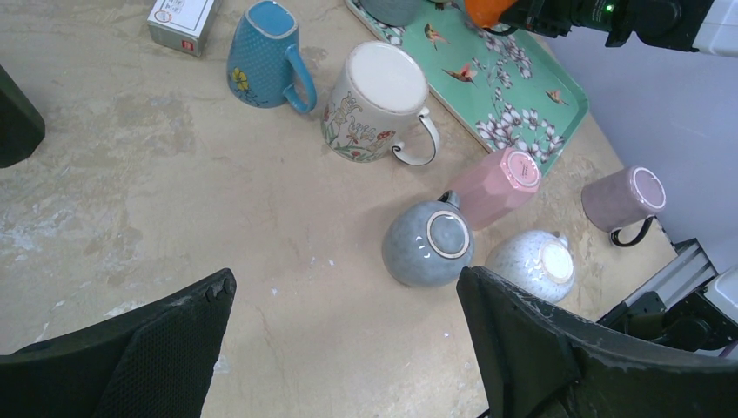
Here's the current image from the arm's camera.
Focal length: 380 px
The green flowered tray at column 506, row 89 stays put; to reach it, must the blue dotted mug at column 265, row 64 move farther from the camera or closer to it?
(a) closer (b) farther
b

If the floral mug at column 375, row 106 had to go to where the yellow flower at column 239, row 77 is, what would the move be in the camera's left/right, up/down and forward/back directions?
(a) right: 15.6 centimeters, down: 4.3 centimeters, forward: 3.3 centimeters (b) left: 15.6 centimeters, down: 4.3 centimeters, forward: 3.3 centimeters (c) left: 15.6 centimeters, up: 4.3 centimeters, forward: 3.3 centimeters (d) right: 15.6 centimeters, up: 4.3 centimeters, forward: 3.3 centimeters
c

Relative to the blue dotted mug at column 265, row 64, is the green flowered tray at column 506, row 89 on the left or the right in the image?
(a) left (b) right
b

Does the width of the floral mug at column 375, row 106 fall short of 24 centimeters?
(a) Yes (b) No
a

